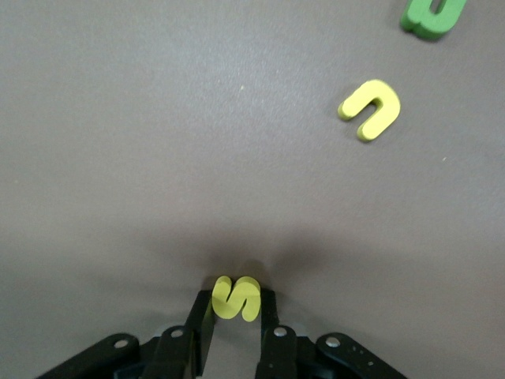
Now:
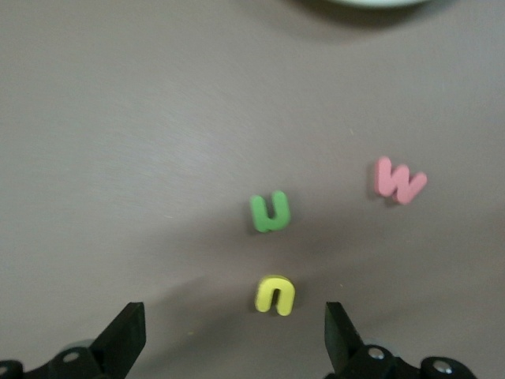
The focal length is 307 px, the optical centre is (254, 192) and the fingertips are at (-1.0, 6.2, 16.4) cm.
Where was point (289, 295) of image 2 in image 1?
[389, 114]
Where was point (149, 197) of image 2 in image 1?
out of view
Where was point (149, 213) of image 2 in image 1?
out of view
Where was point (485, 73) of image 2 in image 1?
out of view
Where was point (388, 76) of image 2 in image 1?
out of view
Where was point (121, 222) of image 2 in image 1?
out of view
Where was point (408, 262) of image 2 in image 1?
out of view
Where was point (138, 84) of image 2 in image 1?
out of view
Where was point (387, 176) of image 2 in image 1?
out of view
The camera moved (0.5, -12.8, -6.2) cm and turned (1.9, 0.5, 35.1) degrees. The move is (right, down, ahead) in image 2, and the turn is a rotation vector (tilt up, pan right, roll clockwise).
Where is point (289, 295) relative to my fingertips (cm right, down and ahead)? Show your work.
Same point in image 1: (389, 114)
Lens distortion: small
Corrected for the turn = (389, 114) rotated by (-1.9, -0.5, -35.1) degrees = (319, 63)
Shift in y = 63 - 295 = -232 px
Pixels from centre = 63 - 192 = -129 px
Depth = (focal length × move down - pixels from centre × move ahead) / shift = (307 × (-12.8) - (-129) × (-6.2)) / (-232) = (-3929.6 - 799.8) / (-232) = -4729.4 / (-232) = 20.4 cm
Right of the camera = (x - centre x) × depth / focal length = (289 - 254) × 20.4 / 307 = 2.3 cm
Down from the camera = (y - centre y) × depth / focal length = (295 - 192) × 20.4 / 307 = 6.8 cm
From the fingertips = (right, down, depth) - fingertips = (2.3, 6.8, 20.4) - (-1.0, 6.2, 16.4) = (3.3, 0.6, 4.0) cm
Between the fingers? no
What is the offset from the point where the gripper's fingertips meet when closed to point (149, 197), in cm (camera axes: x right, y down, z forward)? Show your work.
Same point in image 1: out of view, so can't triangulate
Depth ≈ 20.1 cm
Right of the camera = (x - centre x) × depth / focal length = (149 - 254) × 20.1 / 307 = -6.9 cm
Down from the camera = (y - centre y) × depth / focal length = (197 - 192) × 20.1 / 307 = 0.3 cm
From the fingertips = (right, down, depth) - fingertips = (-6.9, 0.3, 20.1) - (-1.0, 6.2, 16.4) = (-5.9, -5.9, 3.7) cm
Between the fingers? no
